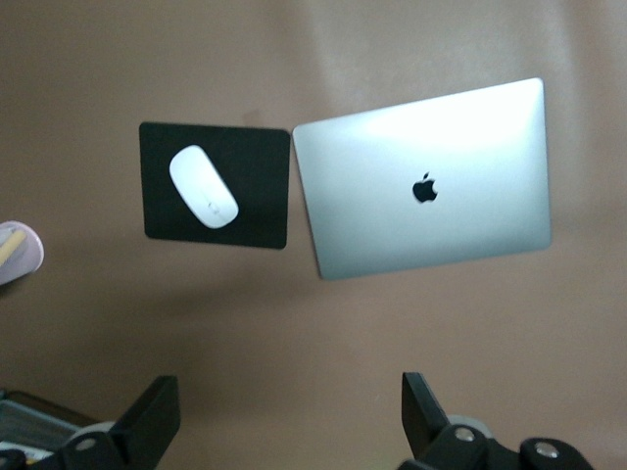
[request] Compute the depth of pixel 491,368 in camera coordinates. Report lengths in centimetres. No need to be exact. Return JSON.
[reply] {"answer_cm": 54}
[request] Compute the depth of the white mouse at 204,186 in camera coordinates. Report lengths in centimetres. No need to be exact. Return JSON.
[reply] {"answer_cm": 50}
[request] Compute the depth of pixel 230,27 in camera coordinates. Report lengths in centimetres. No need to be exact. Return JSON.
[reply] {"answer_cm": 46}
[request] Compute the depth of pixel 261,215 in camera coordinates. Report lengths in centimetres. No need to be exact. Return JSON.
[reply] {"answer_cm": 52}
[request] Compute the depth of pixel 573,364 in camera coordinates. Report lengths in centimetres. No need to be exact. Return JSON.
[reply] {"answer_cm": 53}
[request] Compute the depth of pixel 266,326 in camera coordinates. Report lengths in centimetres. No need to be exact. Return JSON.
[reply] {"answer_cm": 56}
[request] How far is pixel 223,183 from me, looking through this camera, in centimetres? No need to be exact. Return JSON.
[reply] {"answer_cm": 50}
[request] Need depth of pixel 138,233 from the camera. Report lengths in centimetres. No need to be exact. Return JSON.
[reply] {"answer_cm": 54}
